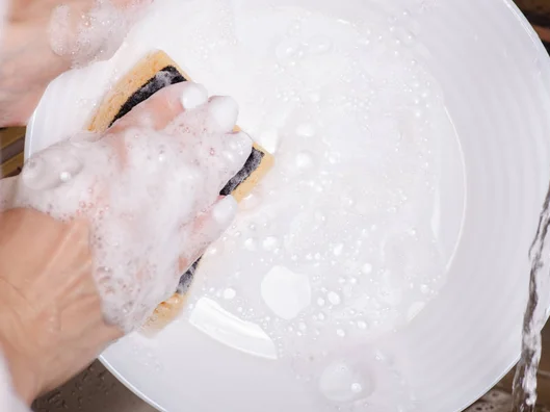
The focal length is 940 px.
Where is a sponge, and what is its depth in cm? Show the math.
Location: (141, 92)
Edge pixels: (146, 56), (181, 308)
Size in the image = √((181 − 146)² + (308 − 56)²) = 254 px
True size ≈ 12.5 cm
Depth = focal length × true size / size in the image = 940 × 12.5 / 254 = 46.3 cm
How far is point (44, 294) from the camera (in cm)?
43.0
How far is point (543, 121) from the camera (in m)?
0.437
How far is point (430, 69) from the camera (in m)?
0.464
